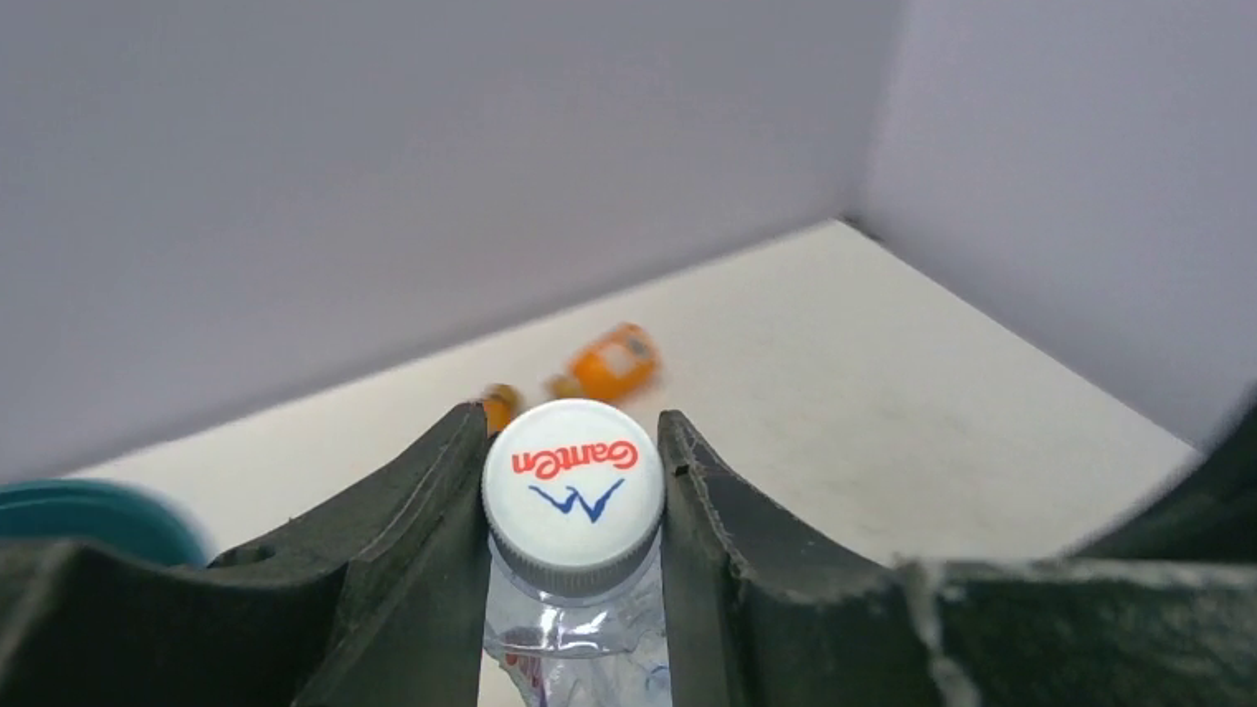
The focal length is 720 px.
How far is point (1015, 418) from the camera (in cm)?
74.3
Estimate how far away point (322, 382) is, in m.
0.813
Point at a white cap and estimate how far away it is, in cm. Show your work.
Location: (570, 479)
Edges: (573, 400), (573, 595)
Apparent size = 595 - 400 = 195 px
Physical size: about 3.2 cm
Distance = focal length * physical size / apparent size = 720 * 3.2 / 195 = 11.8 cm
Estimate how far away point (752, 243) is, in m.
1.017
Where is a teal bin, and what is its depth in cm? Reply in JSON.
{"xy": [104, 512], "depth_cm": 36.5}
